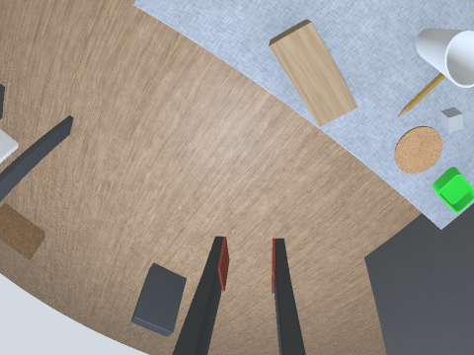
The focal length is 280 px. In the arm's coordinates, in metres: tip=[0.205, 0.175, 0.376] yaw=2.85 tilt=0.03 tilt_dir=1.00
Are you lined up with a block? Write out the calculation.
Block: at (313, 72)
Going straight down, the gripper lands at: (269, 81)
Offset right in the picture ≈ 0.052 m
Offset up in the picture ≈ 0.030 m
Picture right, in the arm's axes = (cos(yaw), sin(yaw)) = (cos(2.85), sin(2.85)) = (-0.958, 0.287)
Picture up, in the arm's axes = (-sin(yaw), cos(yaw)) = (-0.287, -0.958)
Move = offset right × picture right + offset up × picture up = 0.052 × (-0.958, 0.287) + 0.030 × (-0.287, -0.958) = (-0.058, -0.014) m
New position = tip + move = (0.205, 0.175) + (-0.058, -0.014) = (0.147, 0.161) m
Distance to move = √((-0.058)² + (-0.014)²) = 0.060 m
Lined up (within 0.02 m)? 0.060 ≥ 0.02, so no
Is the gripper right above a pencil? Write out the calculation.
Pencil: at (423, 94)
Going straight down, the gripper lands at: (269, 81)
Offset right in the picture ≈ 0.223 m
Offset up in the picture ≈ 0.003 m
Picture right, in the arm's axes = (cos(yaw), sin(yaw)) = (cos(2.85), sin(2.85)) = (-0.958, 0.287)
Picture up, in the arm's axes = (-sin(yaw), cos(yaw)) = (-0.287, -0.958)
Move = offset right × picture right + offset up × picture up = 0.223 × (-0.958, 0.287) + 0.003 × (-0.287, -0.958) = (-0.214, 0.061) m
New position = tip + move = (0.205, 0.175) + (-0.214, 0.061) = (-0.009, 0.236) m
Distance to move = √((-0.214)² + 0.061²) = 0.223 m
Lined up (within 0.02 m)? 0.223 ≥ 0.02, so no
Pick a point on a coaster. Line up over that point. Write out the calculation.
Coaster: at (418, 150)
Going straight down, the gripper lands at: (269, 81)
Offset right in the picture ≈ 0.244 m
Offset up in the picture ≈ -0.094 m
Picture right, in the arm's axes = (cos(yaw), sin(yaw)) = (cos(2.85), sin(2.85)) = (-0.958, 0.287)
Picture up, in the arm's axes = (-sin(yaw), cos(yaw)) = (-0.287, -0.958)
Move = offset right × picture right + offset up × picture up = 0.244 × (-0.958, 0.287) + (-0.094) × (-0.287, -0.958) = (-0.207, 0.160) m
New position = tip + move = (0.205, 0.175) + (-0.207, 0.160) = (-0.002, 0.335) m
Distance to move = √((-0.207)² + 0.160²) = 0.262 m
Lined up before the move (within 0.02 m)? 0.262 ≥ 0.02, so no
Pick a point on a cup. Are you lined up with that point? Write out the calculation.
Cup: at (460, 54)
Going straight down, the gripper lands at: (269, 81)
Offset right in the picture ≈ 0.250 m
Offset up in the picture ≈ 0.076 m
Picture right, in the arm's axes = (cos(yaw), sin(yaw)) = (cos(2.85), sin(2.85)) = (-0.958, 0.287)
Picture up, in the arm's axes = (-sin(yaw), cos(yaw)) = (-0.287, -0.958)
Move = offset right × picture right + offset up × picture up = 0.250 × (-0.958, 0.287) + 0.076 × (-0.287, -0.958) = (-0.261, -0.001) m
New position = tip + move = (0.205, 0.175) + (-0.261, -0.001) = (-0.056, 0.174) m
Distance to move = √((-0.261)² + (-0.001)²) = 0.261 m
Lined up (within 0.02 m)? 0.261 ≥ 0.02, so no
